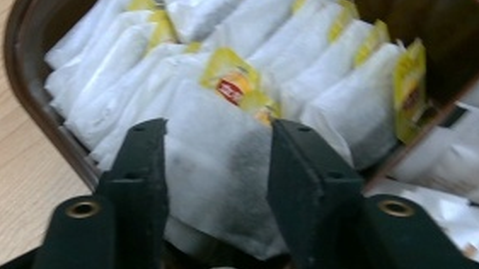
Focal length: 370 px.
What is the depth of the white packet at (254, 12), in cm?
14.4
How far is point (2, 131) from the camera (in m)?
0.184
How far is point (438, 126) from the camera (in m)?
0.111
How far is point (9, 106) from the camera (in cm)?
18.8
